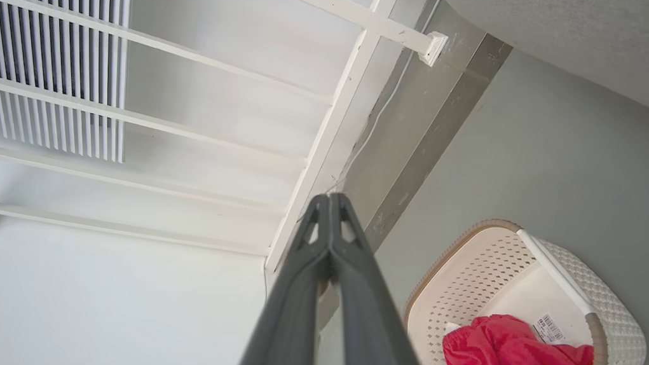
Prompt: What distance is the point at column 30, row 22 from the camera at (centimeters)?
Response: 60.2 cm.

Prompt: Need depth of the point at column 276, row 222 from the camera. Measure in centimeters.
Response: Close to 114.6 cm.

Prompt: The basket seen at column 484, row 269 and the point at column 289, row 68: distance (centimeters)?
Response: About 78.0 cm apart.

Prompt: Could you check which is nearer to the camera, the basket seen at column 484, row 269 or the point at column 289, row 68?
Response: The basket seen at column 484, row 269 is in front.

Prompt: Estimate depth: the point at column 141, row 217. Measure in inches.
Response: 38.4 in, roughly.

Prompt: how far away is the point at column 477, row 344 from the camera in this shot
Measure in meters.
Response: About 0.439 m from the camera.

